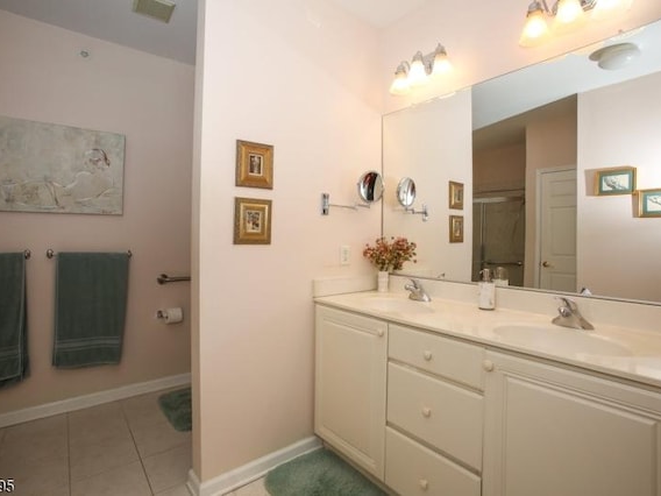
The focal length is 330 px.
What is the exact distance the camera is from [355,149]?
6.76 feet

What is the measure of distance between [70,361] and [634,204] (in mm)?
3177

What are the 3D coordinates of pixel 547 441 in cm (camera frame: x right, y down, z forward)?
(63, 56, 97)

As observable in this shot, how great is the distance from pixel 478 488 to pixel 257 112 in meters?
1.79

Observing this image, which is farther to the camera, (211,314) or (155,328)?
(155,328)

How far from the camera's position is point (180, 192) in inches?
104

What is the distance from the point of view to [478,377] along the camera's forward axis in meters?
1.12

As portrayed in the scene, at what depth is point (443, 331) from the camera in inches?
47.9

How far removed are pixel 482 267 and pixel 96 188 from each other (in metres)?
2.55

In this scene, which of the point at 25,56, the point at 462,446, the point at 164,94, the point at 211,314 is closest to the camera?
the point at 462,446

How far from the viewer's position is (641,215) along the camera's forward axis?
1.28 m

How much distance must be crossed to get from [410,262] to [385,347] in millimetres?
760

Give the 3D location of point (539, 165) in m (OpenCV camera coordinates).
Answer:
(0.97, -0.38, 1.55)

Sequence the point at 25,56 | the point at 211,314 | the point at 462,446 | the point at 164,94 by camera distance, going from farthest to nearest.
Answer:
the point at 164,94 → the point at 25,56 → the point at 211,314 → the point at 462,446

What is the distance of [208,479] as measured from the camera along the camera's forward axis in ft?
4.91

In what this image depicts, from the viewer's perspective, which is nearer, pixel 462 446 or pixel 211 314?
pixel 462 446

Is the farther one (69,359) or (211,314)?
(69,359)

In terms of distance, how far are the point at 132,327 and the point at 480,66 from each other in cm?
284

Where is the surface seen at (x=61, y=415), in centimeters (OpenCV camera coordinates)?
(-179, 111, 213)

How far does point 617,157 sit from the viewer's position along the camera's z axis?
133 cm

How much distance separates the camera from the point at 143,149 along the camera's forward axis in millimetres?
2459

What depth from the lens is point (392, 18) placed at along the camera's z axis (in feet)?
6.81

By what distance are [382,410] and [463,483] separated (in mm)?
391
